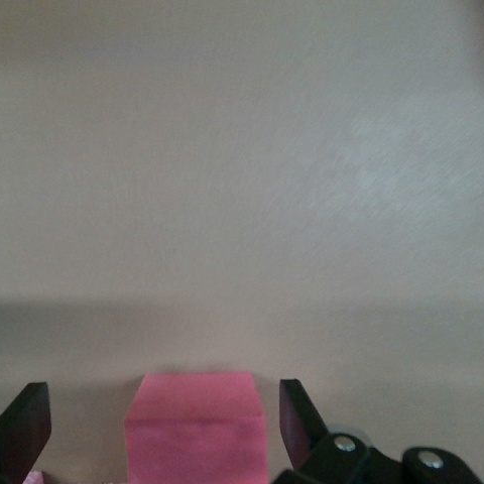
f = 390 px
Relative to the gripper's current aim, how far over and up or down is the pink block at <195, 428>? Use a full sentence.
In its own frame, the gripper should go toward the pink block at <195, 428> by 1.2 cm to the right and 1.7 cm down.
